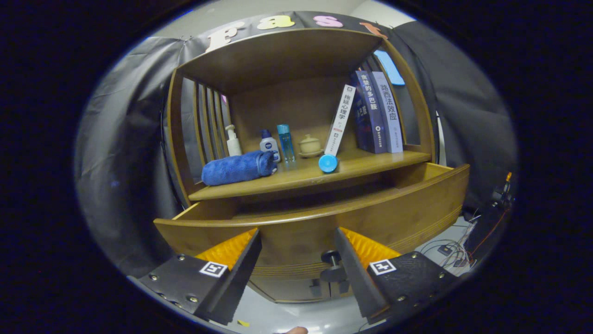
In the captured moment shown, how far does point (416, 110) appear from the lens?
9.38 inches

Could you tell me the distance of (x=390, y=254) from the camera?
0.079m

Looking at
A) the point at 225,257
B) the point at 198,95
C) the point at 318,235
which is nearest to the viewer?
the point at 225,257

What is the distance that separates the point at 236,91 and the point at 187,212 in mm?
570

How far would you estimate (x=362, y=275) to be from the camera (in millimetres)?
62

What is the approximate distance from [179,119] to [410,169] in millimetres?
577

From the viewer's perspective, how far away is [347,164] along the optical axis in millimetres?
303

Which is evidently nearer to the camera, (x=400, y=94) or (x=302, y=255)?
(x=302, y=255)

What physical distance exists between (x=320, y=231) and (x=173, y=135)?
1.172 ft

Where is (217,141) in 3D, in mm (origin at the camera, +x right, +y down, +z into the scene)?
(-274, -119, 439)

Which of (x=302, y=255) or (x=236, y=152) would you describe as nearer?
(x=302, y=255)

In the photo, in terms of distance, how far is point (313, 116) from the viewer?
1.857 ft

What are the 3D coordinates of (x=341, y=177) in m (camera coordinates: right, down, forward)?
(0.070, 0.009, 0.250)

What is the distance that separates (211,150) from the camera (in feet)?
1.309

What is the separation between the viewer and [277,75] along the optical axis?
46.3 centimetres

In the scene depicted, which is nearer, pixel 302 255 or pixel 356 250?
pixel 356 250

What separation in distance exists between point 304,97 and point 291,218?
22.43 inches

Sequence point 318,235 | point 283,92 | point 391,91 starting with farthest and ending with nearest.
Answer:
point 283,92, point 391,91, point 318,235

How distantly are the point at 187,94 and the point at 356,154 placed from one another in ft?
2.870

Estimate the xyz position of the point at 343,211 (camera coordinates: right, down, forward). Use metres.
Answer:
(0.044, 0.044, 0.144)

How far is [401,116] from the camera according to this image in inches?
12.38

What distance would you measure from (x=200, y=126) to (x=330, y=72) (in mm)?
536

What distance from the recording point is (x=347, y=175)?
250 mm
